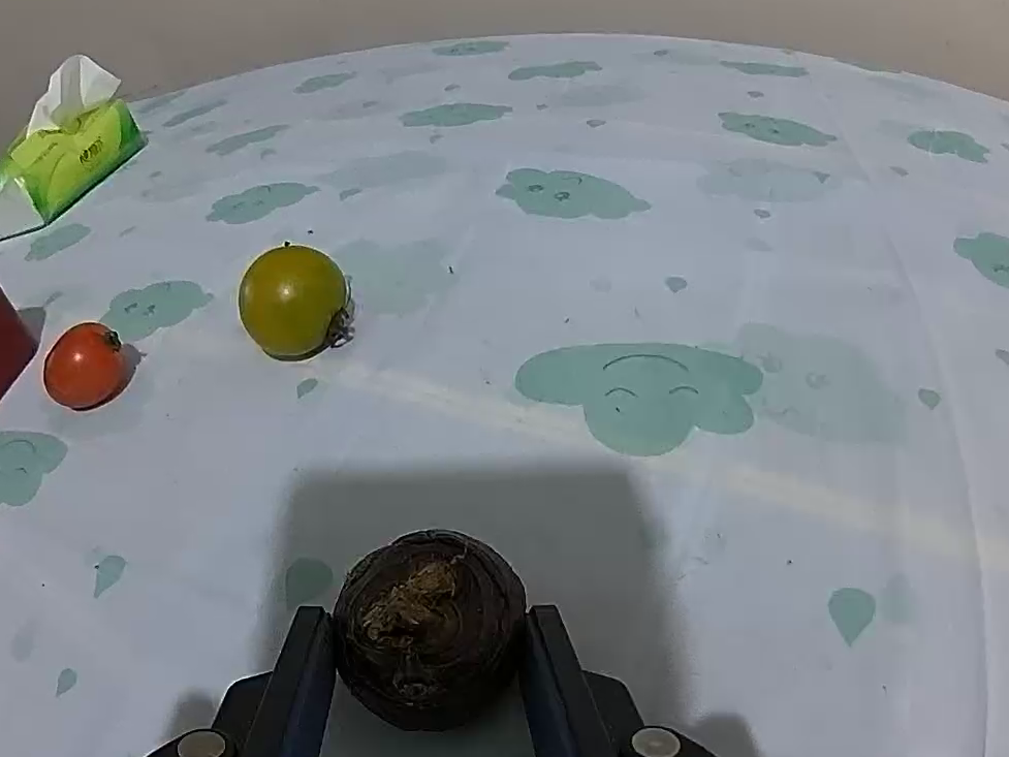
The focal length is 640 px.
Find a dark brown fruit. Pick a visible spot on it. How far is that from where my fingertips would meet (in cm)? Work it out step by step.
Where the fingertips would meet: at (431, 638), depth ~ 12.9 cm
Dark brown fruit: at (428, 627), depth ~ 10.8 cm
Ahead = object depth - fingertip depth = 10.8 - 12.9 = -2.1 cm
Right of the fingertips ~ -0.1 cm
Down from the fingertips ~ -0.8 cm
Distance = sqrt(ahead**2 + right**2 + down**2) = sqrt((-2.1)**2 + (-0.1)**2 + (-0.8)**2) = 2.2 cm
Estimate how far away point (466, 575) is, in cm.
11.2
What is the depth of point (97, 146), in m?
0.424
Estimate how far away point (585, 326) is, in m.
0.189
